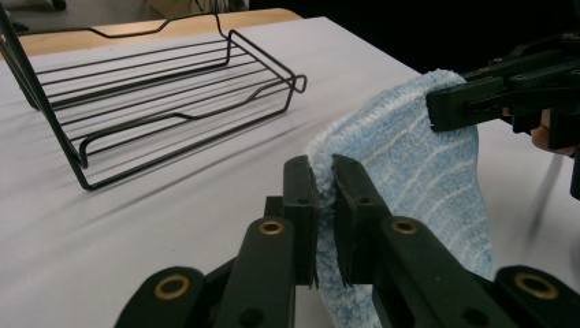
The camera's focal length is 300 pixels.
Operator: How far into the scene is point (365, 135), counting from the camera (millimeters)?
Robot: about 125mm
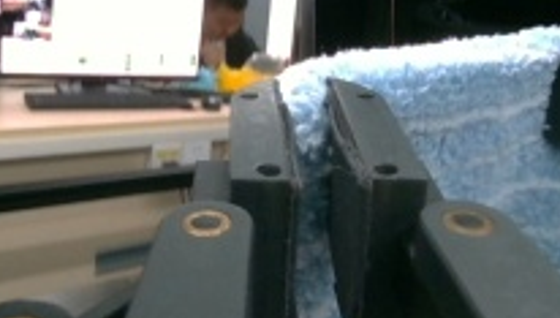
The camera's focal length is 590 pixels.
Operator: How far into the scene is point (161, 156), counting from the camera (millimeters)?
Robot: about 1456mm
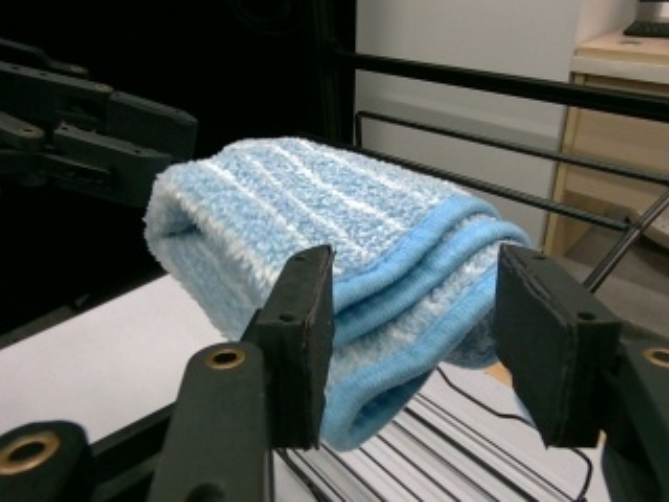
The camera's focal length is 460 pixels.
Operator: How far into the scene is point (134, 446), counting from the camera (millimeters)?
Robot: about 70mm
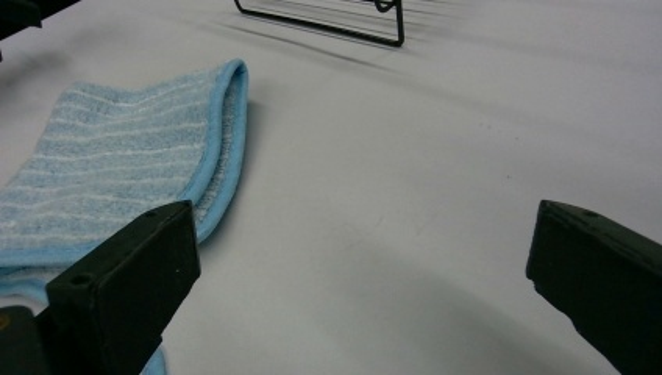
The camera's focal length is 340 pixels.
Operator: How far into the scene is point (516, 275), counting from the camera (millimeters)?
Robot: about 135mm
